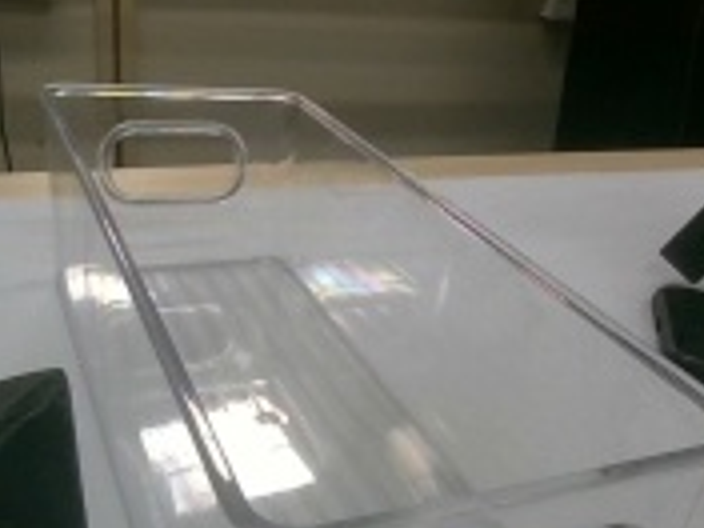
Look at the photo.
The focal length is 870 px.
Input: In three-dimensional space, how far apart are the surface at (522, 26) and the surface at (698, 402)? Report lengths in m.
Output: 1.85 meters
Input: Depth estimate for the surface at (390, 54), please. Report lengths in m.
Output: 1.78 meters
Input: How much more distant from the viewpoint is the surface at (418, 314) than the surface at (698, 402)? Report lengths in m.
Output: 0.11 meters
Input: Depth to the surface at (234, 270), please. Report lengths in m.
Output: 0.37 meters
